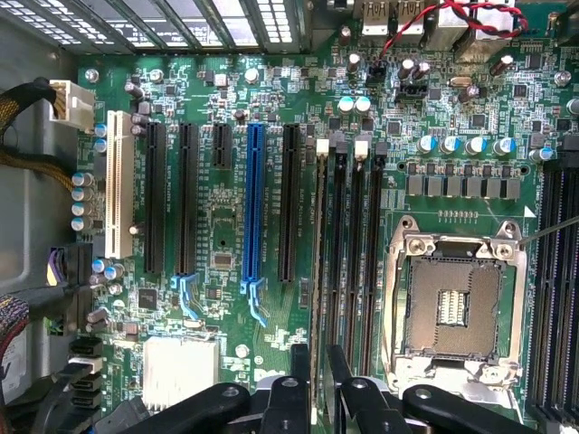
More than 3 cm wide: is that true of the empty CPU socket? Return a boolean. True
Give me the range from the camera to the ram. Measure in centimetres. ~21.0 cm.
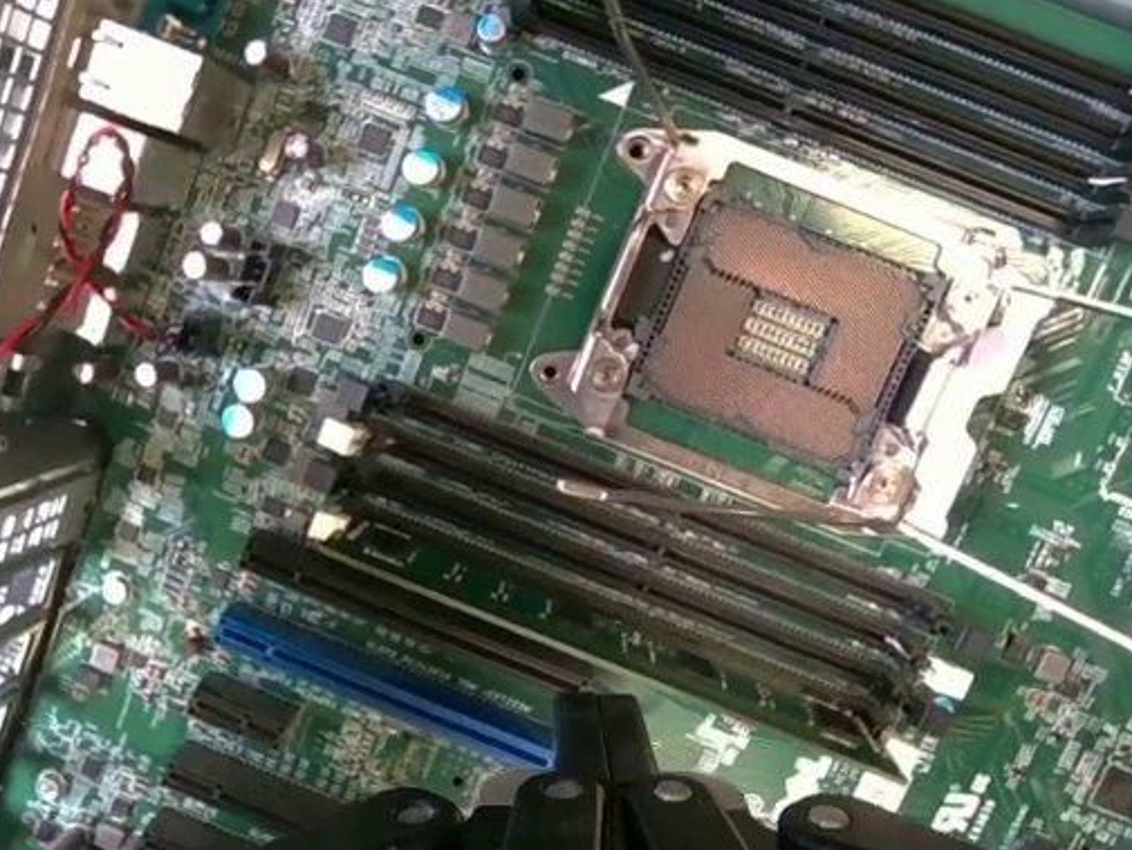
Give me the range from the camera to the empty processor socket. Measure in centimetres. ~20.8 cm.
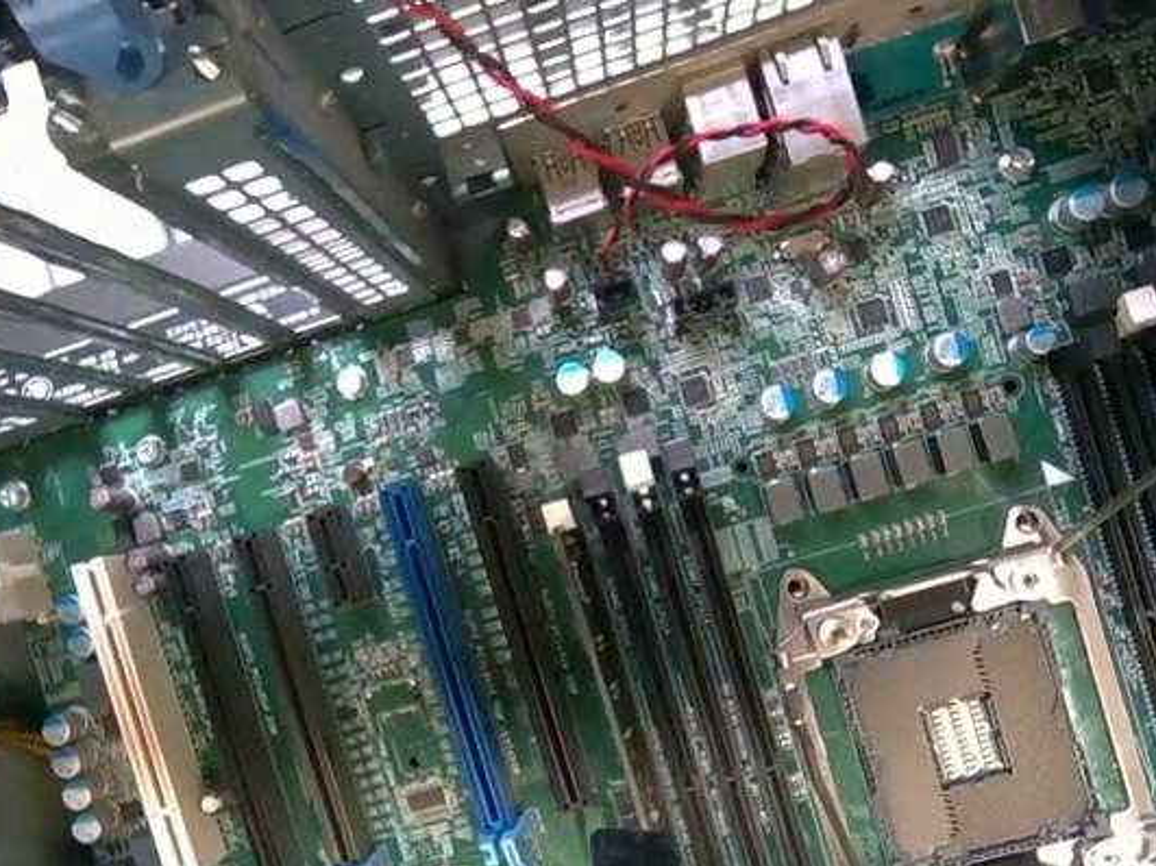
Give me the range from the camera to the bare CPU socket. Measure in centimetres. ~21.1 cm.
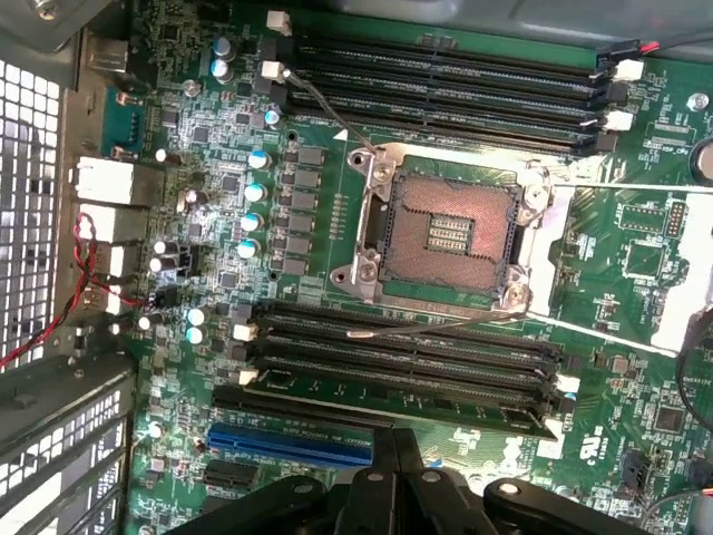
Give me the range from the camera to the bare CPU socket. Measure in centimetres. ~20.8 cm.
